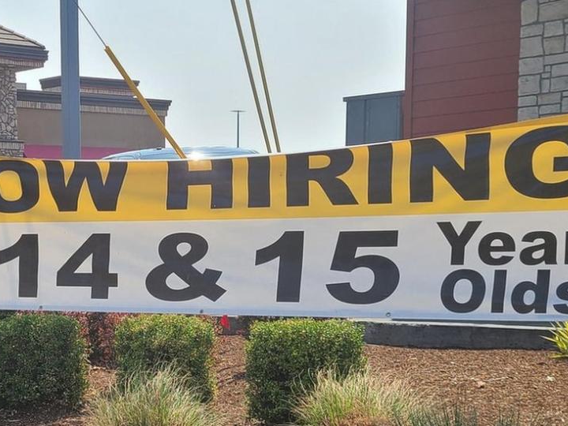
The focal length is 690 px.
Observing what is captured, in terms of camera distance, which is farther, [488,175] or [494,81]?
[494,81]

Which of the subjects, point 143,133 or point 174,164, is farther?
point 143,133

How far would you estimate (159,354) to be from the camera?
5.31m

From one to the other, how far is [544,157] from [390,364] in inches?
122

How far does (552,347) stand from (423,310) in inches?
121

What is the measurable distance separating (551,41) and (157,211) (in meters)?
6.50

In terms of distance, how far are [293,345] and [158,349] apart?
3.63 feet

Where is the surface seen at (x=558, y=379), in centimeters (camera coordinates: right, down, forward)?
(222, 135, 561)

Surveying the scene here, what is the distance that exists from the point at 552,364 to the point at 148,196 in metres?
3.85

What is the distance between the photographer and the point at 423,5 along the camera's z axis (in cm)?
1046

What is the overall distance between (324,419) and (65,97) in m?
4.58

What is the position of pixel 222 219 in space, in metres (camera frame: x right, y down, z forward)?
(-0.43, 0.05, 4.75)

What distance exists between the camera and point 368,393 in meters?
4.30

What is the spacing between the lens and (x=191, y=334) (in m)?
5.40

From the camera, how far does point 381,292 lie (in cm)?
442

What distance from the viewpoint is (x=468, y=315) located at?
4.23 m

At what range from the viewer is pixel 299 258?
4.59m

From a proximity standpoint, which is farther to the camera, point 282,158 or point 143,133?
point 143,133

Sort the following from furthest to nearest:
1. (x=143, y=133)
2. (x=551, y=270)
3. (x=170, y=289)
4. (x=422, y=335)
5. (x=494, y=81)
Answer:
(x=143, y=133) → (x=494, y=81) → (x=422, y=335) → (x=170, y=289) → (x=551, y=270)

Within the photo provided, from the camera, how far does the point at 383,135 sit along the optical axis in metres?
11.9

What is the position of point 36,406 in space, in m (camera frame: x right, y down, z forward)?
(-2.03, 1.59, 5.58)

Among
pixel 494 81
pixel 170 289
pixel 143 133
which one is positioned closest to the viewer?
pixel 170 289

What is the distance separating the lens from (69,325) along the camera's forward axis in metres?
5.61
